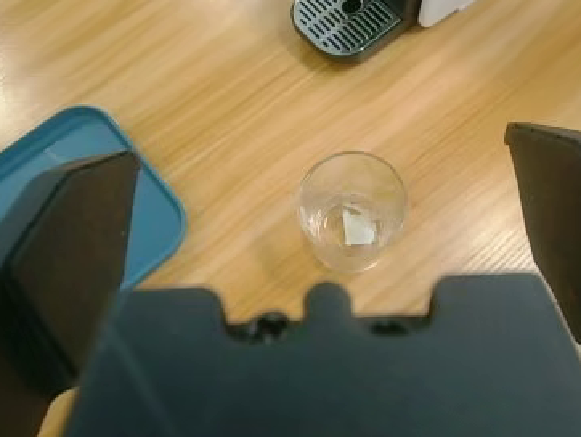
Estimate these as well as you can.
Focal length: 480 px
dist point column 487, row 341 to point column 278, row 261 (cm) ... 33.3
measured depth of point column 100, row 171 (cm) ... 10.2
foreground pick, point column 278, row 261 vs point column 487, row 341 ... point column 487, row 341
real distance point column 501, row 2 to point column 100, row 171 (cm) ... 44.8
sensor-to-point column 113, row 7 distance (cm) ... 46.7
